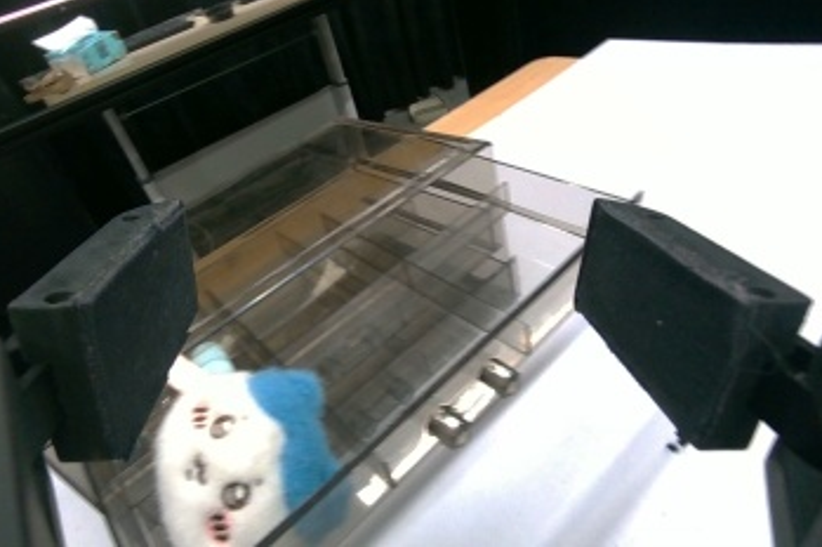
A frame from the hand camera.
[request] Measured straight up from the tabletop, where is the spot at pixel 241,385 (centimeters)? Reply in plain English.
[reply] It's 10.2 centimeters up.
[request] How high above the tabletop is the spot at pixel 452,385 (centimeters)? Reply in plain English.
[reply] Its height is 8.8 centimeters.
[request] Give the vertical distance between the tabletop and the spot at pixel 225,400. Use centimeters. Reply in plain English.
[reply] Its height is 10.2 centimeters.
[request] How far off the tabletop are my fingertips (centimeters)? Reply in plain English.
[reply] The drop is 16.2 centimeters.
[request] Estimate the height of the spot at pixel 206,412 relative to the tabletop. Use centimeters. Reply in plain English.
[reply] Its height is 10.2 centimeters.
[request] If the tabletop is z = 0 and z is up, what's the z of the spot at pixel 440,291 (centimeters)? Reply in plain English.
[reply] Its height is 5.1 centimeters.
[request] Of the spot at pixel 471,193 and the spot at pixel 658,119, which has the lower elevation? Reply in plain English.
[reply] The spot at pixel 658,119 is lower.
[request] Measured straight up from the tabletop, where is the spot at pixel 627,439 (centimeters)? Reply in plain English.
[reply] Its height is 0.0 centimeters.
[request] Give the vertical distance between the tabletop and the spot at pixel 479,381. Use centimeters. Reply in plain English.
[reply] It's 8.1 centimeters up.
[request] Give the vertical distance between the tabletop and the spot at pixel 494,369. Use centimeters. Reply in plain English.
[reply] It's 8.4 centimeters up.
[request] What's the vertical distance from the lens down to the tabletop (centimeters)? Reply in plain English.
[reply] It's 22.3 centimeters up.
